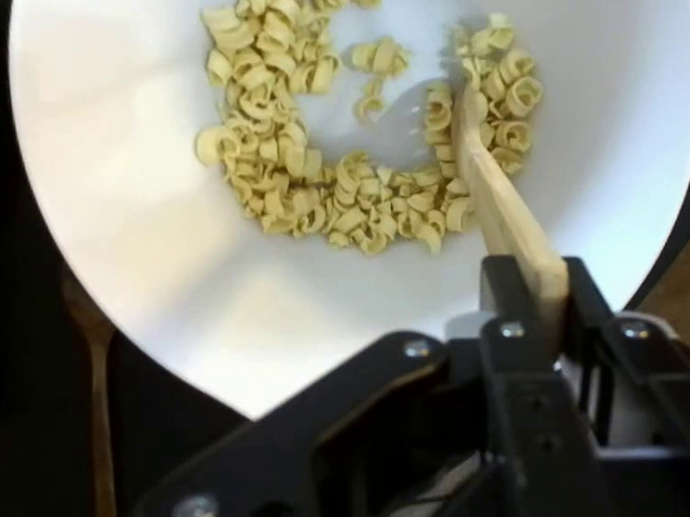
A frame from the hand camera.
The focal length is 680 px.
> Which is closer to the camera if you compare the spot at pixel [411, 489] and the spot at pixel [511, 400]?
The spot at pixel [511, 400], it seems.
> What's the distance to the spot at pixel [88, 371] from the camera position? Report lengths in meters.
Roughly 0.467 m.
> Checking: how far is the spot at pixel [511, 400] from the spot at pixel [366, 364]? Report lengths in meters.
Around 0.028 m, point to point.
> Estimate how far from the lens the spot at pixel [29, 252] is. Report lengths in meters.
It's roughly 0.450 m from the lens.
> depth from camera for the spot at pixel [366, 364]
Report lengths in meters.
Depth: 0.116 m.
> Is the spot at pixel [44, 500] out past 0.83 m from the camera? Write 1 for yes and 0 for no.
0
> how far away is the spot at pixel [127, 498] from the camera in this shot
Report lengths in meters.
Depth: 0.488 m.
